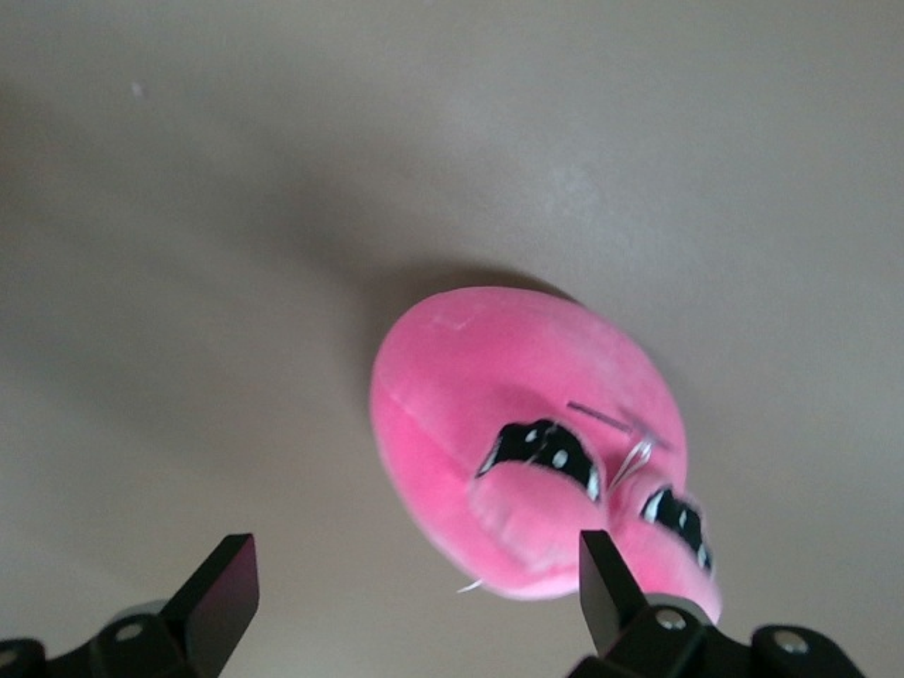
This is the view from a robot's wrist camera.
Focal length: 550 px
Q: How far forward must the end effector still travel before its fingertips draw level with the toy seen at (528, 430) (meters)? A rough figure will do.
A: 0.05
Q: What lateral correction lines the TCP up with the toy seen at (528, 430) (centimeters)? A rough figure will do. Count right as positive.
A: +4
